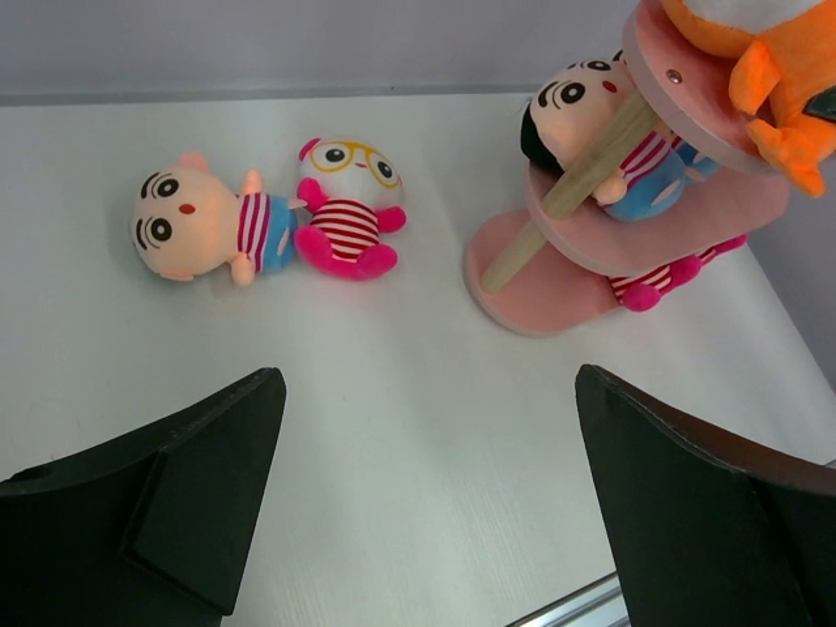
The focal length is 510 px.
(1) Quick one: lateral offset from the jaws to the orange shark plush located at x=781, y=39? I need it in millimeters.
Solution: Something like 224 mm to the right.
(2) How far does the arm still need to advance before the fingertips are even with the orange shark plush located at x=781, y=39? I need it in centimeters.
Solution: It's 26.2 cm.
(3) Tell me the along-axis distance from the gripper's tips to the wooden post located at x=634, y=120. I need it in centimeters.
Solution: 28.6 cm ahead.
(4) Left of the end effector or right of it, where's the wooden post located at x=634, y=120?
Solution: Right, no doubt.
